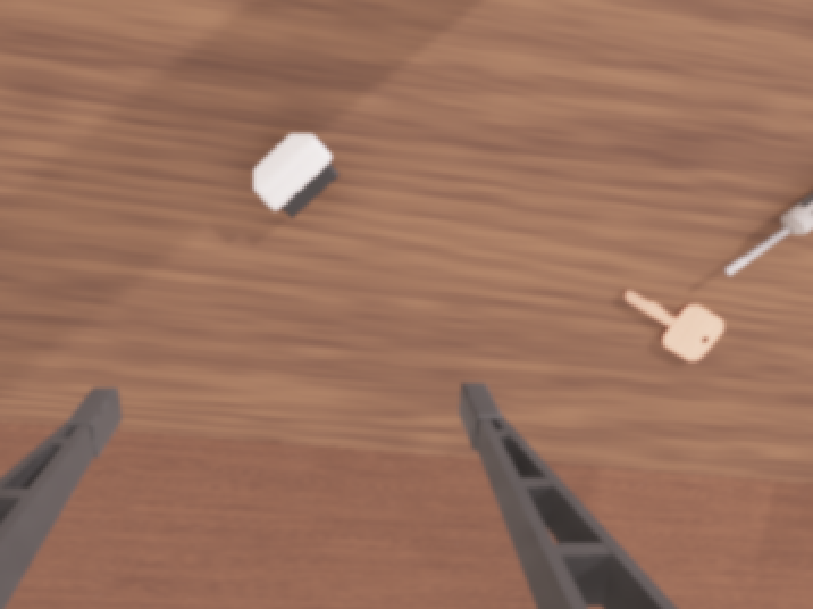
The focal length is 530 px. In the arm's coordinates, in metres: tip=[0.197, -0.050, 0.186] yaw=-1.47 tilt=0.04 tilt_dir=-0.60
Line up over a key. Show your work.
Key: pixel (682, 326)
Spot straight below the gripper: (303, 260)
Error right in the image ≈ 0.200 m
Error up in the image ≈ -0.038 m
Image right, in the arm's axes = (cos(yaw), sin(yaw)) = (cos(-1.47), sin(-1.47)) = (0.101, -0.995)
Image up, in the arm's axes = (-sin(yaw), cos(yaw)) = (0.995, 0.101)
Move = error right * image right + error up * image up = 0.200 * (0.101, -0.995) + (-0.038) * (0.995, 0.101) = (-0.018, -0.203) m
Target = tip + move = (0.197, -0.050) + (-0.018, -0.203) = (0.179, -0.253) m
Distance to move = sqrt((-0.018)^2 + (-0.203)^2) = 0.204 m
Lined up already (within 0.02 m)? 0.204 >= 0.02, so no
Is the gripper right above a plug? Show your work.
Plug: pixel (294, 173)
Spot straight below the gripper: (303, 260)
Error right in the image ≈ -0.004 m
Error up in the image ≈ 0.045 m
Image right, in the arm's axes = (cos(yaw), sin(yaw)) = (cos(-1.47), sin(-1.47)) = (0.101, -0.995)
Image up, in the arm's axes = (-sin(yaw), cos(yaw)) = (0.995, 0.101)
Move = error right * image right + error up * image up = -0.004 * (0.101, -0.995) + 0.045 * (0.995, 0.101) = (0.044, 0.009) m
Target = tip + move = (0.197, -0.050) + (0.044, 0.009) = (0.241, -0.041) m
Distance to move = sqrt(0.044^2 + 0.009^2) = 0.045 m
Lined up (within 0.02 m)? 0.045 >= 0.02, so no
